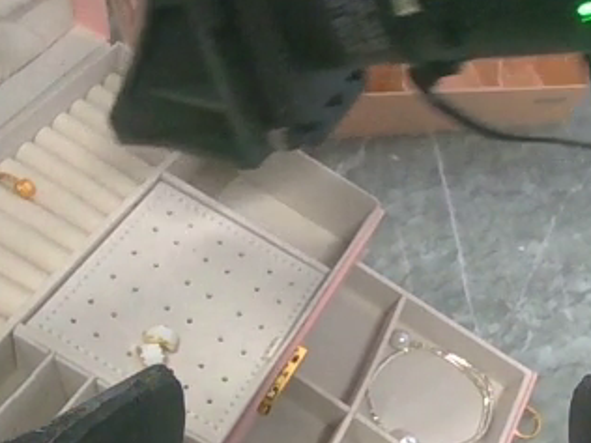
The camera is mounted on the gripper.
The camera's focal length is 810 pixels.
### How far apart, point to point, are the surface at (8, 90) and the surface at (180, 402), in cm? Reply in plain English.
About 31.0 cm.

### The surface at (438, 234) closer than 90 cm to the lens? Return a boolean.
true

### How far is the surface at (8, 90) from where the picture was taken, in cm? Reply in plain English.
It's 42.0 cm away.

